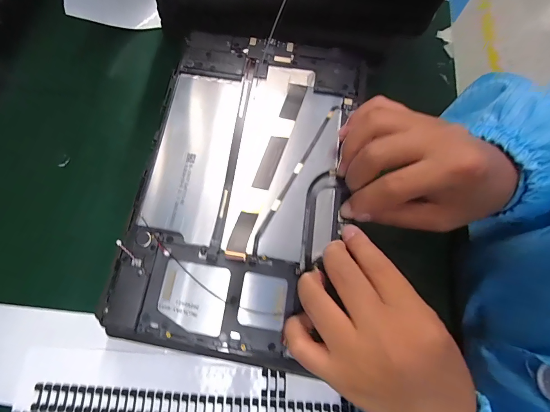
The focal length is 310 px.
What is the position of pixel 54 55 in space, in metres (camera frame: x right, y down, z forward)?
(-0.245, -0.167, 0.323)

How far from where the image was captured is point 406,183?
0.187 metres

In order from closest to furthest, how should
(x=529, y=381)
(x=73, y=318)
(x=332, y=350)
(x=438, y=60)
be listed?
(x=332, y=350), (x=529, y=381), (x=73, y=318), (x=438, y=60)

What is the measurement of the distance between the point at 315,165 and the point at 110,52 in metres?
0.278

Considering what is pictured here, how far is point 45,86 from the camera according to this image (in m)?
0.318

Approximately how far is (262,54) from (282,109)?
0.170ft

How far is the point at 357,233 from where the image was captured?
207mm

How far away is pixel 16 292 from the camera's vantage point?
0.847 feet

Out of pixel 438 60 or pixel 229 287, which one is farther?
pixel 438 60

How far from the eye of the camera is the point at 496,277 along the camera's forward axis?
23.2 cm

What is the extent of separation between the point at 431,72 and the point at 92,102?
0.374 m

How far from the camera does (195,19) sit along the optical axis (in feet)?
0.935

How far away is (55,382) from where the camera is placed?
238 mm

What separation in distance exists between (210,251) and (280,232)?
4.9 cm

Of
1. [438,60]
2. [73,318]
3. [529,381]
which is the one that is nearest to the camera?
[529,381]

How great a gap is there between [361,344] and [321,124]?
15.7 centimetres

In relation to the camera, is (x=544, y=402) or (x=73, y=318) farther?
(x=73, y=318)

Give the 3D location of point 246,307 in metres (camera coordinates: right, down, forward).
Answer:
(-0.019, 0.065, 0.199)

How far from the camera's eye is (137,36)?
1.150 ft

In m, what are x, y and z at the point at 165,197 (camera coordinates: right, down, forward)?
(-0.078, -0.006, 0.215)

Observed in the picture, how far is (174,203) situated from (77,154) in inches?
6.98

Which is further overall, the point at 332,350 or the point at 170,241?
the point at 170,241

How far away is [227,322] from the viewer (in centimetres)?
19.4
